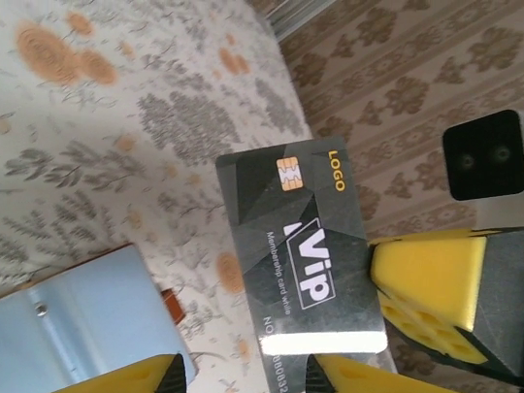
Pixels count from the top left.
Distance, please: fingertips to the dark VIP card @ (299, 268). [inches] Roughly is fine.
~2 inches
